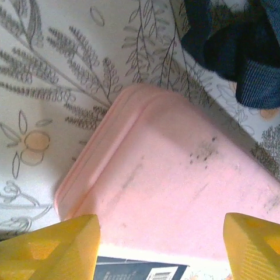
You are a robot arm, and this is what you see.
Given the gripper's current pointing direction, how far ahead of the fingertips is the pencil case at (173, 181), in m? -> 0.025 m
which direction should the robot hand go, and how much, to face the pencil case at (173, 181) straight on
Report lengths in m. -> right by 0.006 m / up by 0.003 m
